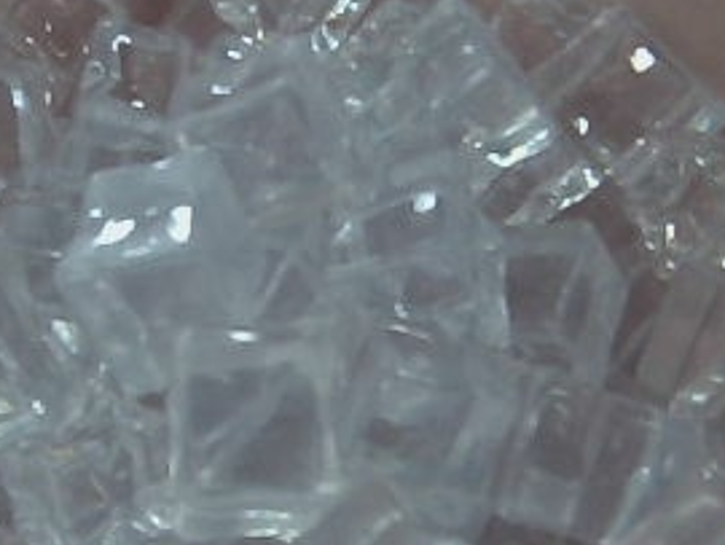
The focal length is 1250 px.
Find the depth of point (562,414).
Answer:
6.7 in or so.
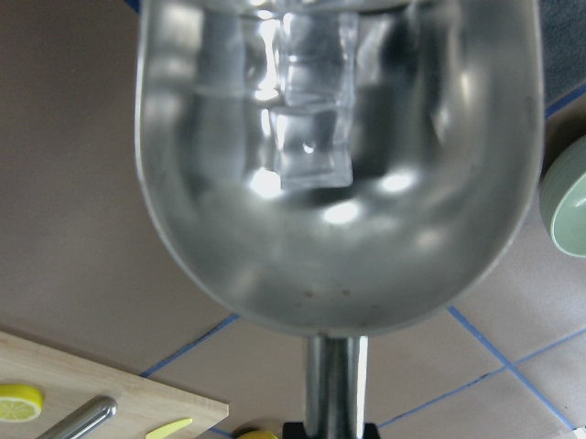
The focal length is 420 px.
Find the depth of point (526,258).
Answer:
18.7 in or so.
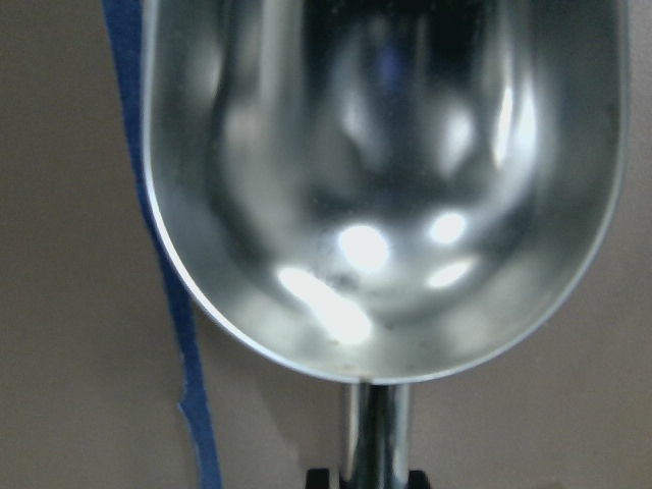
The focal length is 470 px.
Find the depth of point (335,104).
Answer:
4.8 in or so.
